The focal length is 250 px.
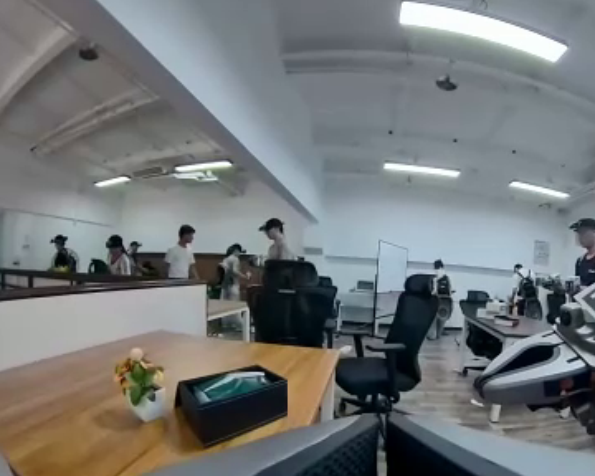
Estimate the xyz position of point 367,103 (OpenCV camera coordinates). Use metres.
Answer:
(0.890, -1.971, 3.383)

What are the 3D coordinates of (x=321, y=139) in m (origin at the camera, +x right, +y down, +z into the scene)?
(0.371, -1.793, 4.551)

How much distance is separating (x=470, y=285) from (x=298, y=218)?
12.749 feet

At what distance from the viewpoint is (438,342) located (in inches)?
137.66

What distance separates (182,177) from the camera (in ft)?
17.343

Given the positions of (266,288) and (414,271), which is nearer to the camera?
(266,288)

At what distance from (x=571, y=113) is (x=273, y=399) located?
433.1 cm

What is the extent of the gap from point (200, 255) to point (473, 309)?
529.0cm

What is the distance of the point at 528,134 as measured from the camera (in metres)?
2.737

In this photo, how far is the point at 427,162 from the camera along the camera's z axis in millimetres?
4374

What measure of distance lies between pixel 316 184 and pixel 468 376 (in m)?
4.078

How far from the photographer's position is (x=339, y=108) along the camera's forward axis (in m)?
3.640

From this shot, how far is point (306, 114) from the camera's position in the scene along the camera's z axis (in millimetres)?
3856

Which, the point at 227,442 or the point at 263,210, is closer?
the point at 227,442

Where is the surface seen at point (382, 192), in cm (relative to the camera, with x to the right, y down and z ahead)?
(171.9, -99.7, 502.8)

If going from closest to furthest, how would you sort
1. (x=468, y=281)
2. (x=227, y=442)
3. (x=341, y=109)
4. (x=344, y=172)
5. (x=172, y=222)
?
(x=227, y=442) → (x=341, y=109) → (x=468, y=281) → (x=344, y=172) → (x=172, y=222)

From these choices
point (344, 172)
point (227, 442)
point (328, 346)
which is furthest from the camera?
point (344, 172)

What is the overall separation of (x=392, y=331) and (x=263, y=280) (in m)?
1.031

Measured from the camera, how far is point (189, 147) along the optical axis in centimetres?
520.4

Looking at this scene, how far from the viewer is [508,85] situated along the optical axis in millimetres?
2129

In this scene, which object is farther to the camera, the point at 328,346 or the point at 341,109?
the point at 341,109

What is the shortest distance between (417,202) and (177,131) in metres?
4.772

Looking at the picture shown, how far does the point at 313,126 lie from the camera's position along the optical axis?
166.82 inches
